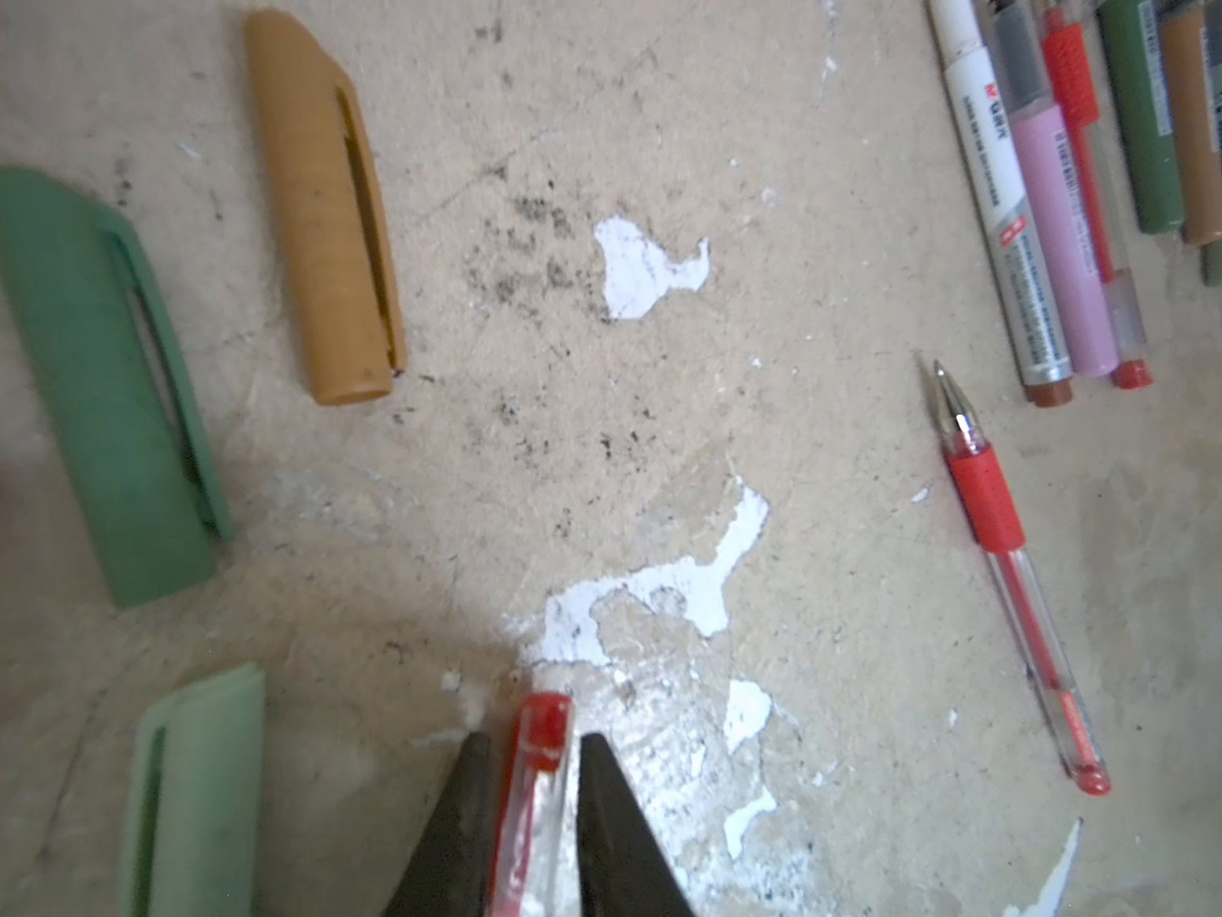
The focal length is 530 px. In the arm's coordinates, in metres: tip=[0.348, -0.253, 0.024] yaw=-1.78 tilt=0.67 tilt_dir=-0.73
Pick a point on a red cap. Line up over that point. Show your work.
Red cap: at (523, 826)
Spot straight below the gripper: (530, 762)
Error right in the picture ≈ 0.000 m
Error up in the picture ≈ -0.012 m
Picture right, in the arm's axes = (cos(yaw), sin(yaw)) = (cos(-1.78), sin(-1.78)) = (-0.208, -0.978)
Picture up, in the arm's axes = (-sin(yaw), cos(yaw)) = (0.978, -0.208)
Move = error right × picture right + error up × picture up = 0.000 × (-0.208, -0.978) + (-0.012) × (0.978, -0.208) = (-0.012, 0.002) m
Target = tip + move = (0.348, -0.253) + (-0.012, 0.002) = (0.336, -0.251) m
Length of the move = √((-0.012)² + 0.002²) = 0.012 m
Lined up before the move (within 0.02 m)? 0.012 < 0.02, so yes
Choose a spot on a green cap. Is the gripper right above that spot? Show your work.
Green cap: at (105, 385)
Spot straight below the gripper: (530, 762)
Error right in the picture ≈ -0.065 m
Error up in the picture ≈ 0.059 m
Picture right, in the arm's axes = (cos(yaw), sin(yaw)) = (cos(-1.78), sin(-1.78)) = (-0.208, -0.978)
Picture up, in the arm's axes = (-sin(yaw), cos(yaw)) = (0.978, -0.208)
Move = error right × picture right + error up × picture up = -0.065 × (-0.208, -0.978) + 0.059 × (0.978, -0.208) = (0.071, 0.051) m
Target = tip + move = (0.348, -0.253) + (0.071, 0.051) = (0.419, -0.202) m
Length of the move = √(0.071² + 0.051²) = 0.087 m
Lined up (within 0.02 m)? 0.087 ≥ 0.02, so no
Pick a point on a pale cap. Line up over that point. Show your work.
Pale cap: at (191, 803)
Spot straight below the gripper: (530, 762)
Error right in the picture ≈ -0.053 m
Error up in the picture ≈ 0.004 m
Picture right, in the arm's axes = (cos(yaw), sin(yaw)) = (cos(-1.78), sin(-1.78)) = (-0.208, -0.978)
Picture up, in the arm's axes = (-sin(yaw), cos(yaw)) = (0.978, -0.208)
Move = error right × picture right + error up × picture up = -0.053 × (-0.208, -0.978) + 0.004 × (0.978, -0.208) = (0.015, 0.051) m
Target = tip + move = (0.348, -0.253) + (0.015, 0.051) = (0.363, -0.202) m
Length of the move = √(0.015² + 0.051²) = 0.053 m
Lined up before the move (within 0.02 m)? 0.053 ≥ 0.02, so no
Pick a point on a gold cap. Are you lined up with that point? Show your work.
Gold cap: at (322, 214)
Spot straight below the gripper: (530, 762)
Error right in the picture ≈ -0.038 m
Error up in the picture ≈ 0.086 m
Picture right, in the arm's axes = (cos(yaw), sin(yaw)) = (cos(-1.78), sin(-1.78)) = (-0.208, -0.978)
Picture up, in the arm's axes = (-sin(yaw), cos(yaw)) = (0.978, -0.208)
Move = error right × picture right + error up × picture up = -0.038 × (-0.208, -0.978) + 0.086 × (0.978, -0.208) = (0.092, 0.019) m
Target = tip + move = (0.348, -0.253) + (0.092, 0.019) = (0.440, -0.234) m
Length of the move = √(0.092² + 0.019²) = 0.094 m
Lined up (within 0.02 m)? 0.094 ≥ 0.02, so no
